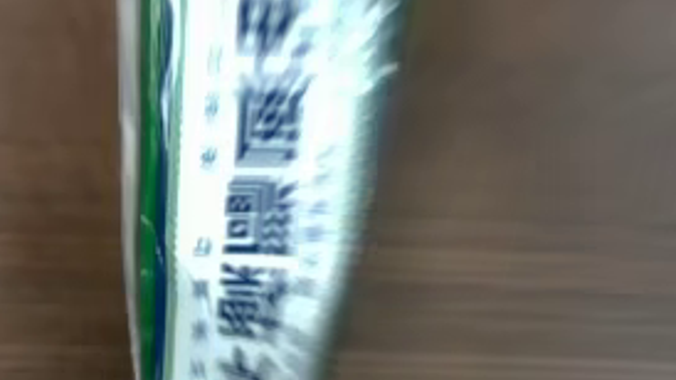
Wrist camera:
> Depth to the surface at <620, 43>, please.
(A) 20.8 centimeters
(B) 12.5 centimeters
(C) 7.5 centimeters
(B)
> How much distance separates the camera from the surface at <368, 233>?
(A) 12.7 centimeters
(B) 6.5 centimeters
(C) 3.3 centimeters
(A)
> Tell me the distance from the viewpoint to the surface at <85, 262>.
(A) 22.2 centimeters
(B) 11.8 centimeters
(B)
